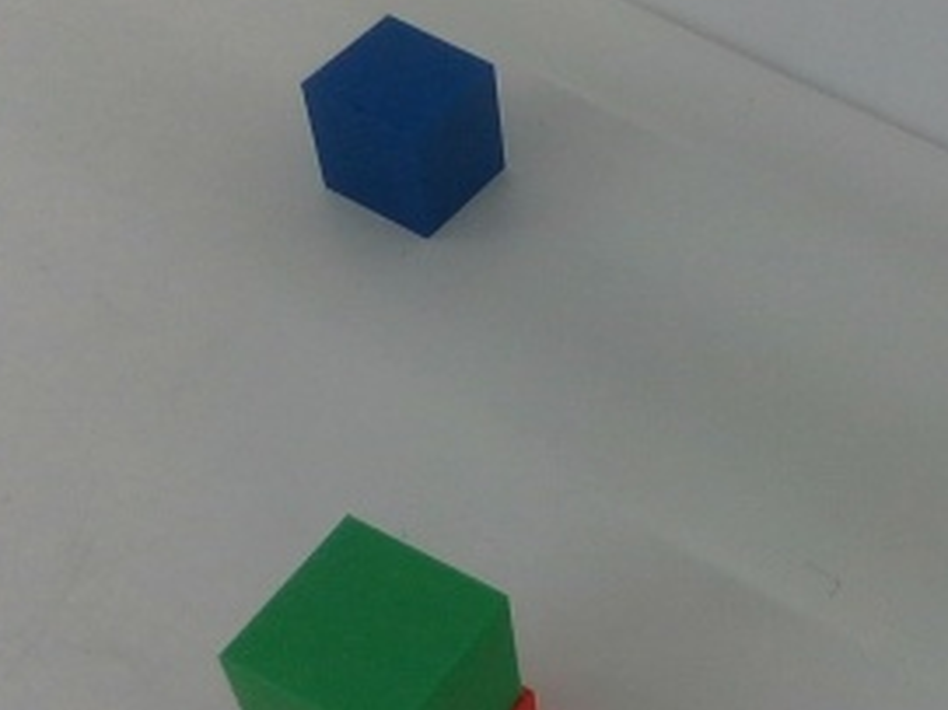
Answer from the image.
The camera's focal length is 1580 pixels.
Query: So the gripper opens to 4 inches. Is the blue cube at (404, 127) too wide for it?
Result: no
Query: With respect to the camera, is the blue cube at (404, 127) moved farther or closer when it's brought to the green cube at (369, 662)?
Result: closer
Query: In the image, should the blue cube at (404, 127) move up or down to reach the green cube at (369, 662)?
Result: down
